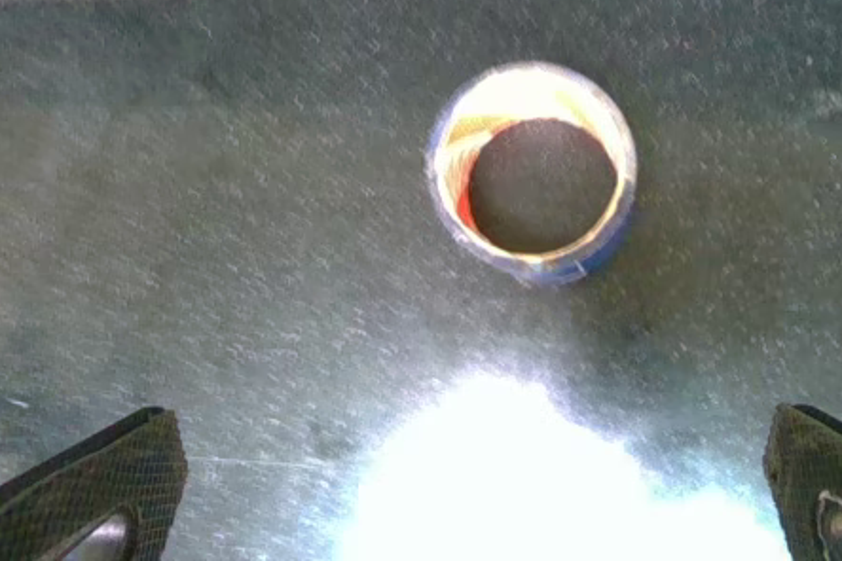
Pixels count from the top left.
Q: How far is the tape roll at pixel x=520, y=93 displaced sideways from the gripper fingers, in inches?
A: Right by 0.6 inches.
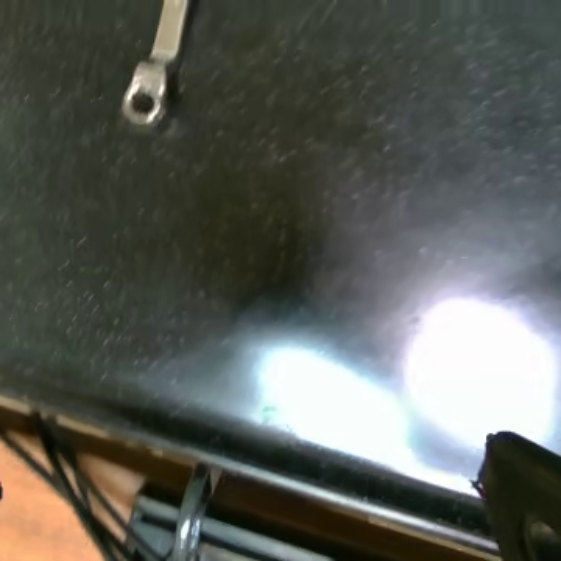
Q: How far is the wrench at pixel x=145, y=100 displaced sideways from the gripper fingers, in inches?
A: Left by 2.0 inches.
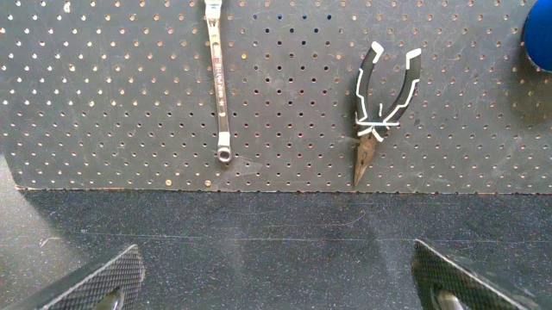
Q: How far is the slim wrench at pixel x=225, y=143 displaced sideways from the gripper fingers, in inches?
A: Left by 2.7 inches.
